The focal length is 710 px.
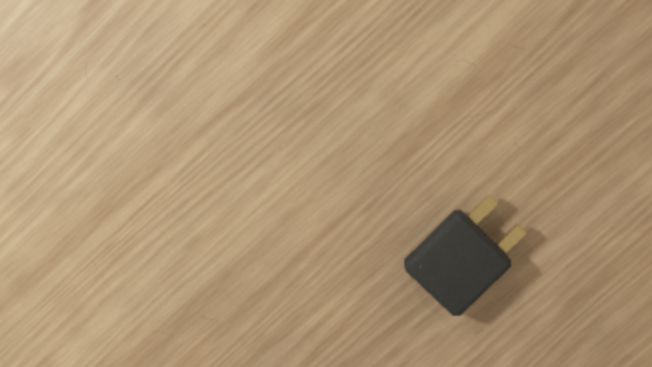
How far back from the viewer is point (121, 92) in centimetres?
37.0

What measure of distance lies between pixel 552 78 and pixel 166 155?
0.203 m

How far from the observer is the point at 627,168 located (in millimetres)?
361

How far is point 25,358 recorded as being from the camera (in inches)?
15.53

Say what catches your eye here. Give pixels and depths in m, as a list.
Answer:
- charger (462, 259): 0.357 m

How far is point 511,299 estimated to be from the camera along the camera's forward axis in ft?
1.229

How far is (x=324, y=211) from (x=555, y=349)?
148 mm

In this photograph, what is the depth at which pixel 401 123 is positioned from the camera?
364 millimetres

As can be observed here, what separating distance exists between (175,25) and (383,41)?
4.10 inches

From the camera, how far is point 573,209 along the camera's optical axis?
0.365 m

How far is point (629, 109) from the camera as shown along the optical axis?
35.6 cm

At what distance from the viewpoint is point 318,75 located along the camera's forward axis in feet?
1.192

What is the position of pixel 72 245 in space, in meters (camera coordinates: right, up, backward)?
(-0.132, -0.033, -0.384)

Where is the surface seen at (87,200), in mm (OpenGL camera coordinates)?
(-123, -9, -380)
